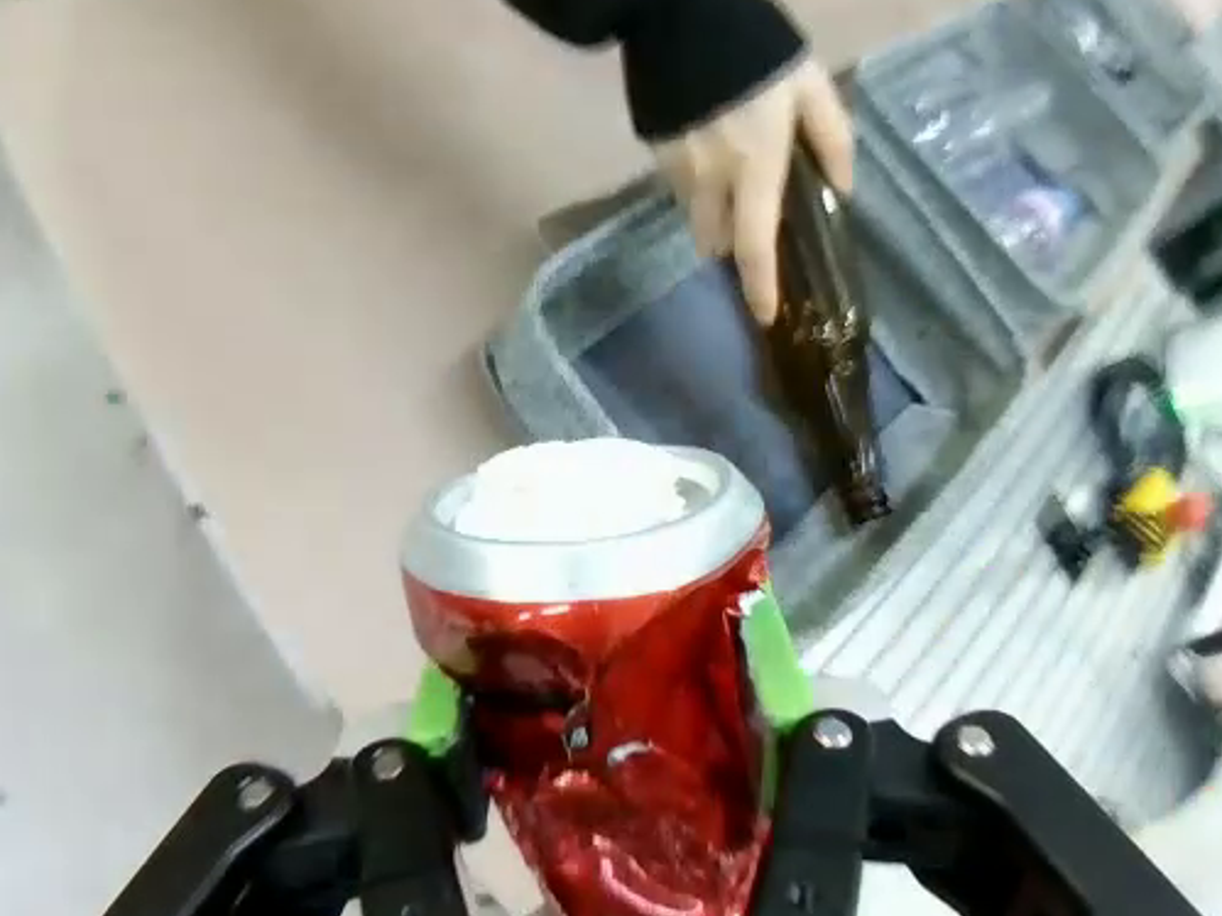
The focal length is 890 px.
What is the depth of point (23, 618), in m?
1.057
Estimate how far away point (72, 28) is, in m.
0.442
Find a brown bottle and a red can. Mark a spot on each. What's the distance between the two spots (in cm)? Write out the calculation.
Brown bottle: pixel (819, 334), depth ≈ 50.0 cm
Red can: pixel (591, 650), depth ≈ 10.7 cm
Offset in the image plane ≈ 15.4 cm
Depth offset = 50.0 - 10.7 = 39.3 cm
Straight-line distance = sqrt(offset in the image plane^2 + depth offset^2) = sqrt(15.4^2 + 39.3^2) = 42.2 cm
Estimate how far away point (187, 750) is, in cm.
108.7
